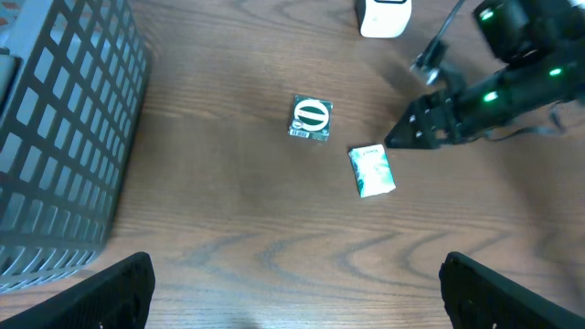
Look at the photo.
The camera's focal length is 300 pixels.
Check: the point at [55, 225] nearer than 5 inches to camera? no
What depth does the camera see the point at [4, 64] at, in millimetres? 187
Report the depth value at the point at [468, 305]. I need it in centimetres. 8.1
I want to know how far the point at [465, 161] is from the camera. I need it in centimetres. 51.7
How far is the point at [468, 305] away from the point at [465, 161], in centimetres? 50.4
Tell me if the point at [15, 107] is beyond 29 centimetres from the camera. no
